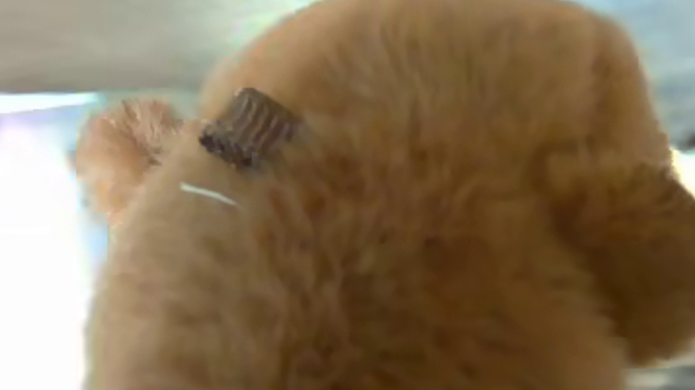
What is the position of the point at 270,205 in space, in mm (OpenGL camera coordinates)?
(-9, -1, -73)

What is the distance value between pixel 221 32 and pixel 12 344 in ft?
0.560

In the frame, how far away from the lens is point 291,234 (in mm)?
72

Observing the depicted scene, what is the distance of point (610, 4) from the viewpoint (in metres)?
0.217

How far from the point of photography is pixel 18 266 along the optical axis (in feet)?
0.912

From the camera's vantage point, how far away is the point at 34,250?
0.275 metres

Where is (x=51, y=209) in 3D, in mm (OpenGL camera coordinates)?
(-126, -6, -270)

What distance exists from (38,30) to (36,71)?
0.017 m

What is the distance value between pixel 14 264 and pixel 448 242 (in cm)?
26.3

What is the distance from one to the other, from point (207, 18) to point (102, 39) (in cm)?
4.7

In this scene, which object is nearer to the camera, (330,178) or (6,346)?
(330,178)

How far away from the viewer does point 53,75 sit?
265 mm

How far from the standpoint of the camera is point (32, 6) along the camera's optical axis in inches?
10.36

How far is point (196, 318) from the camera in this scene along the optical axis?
0.070 metres

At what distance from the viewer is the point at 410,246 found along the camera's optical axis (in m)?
0.069
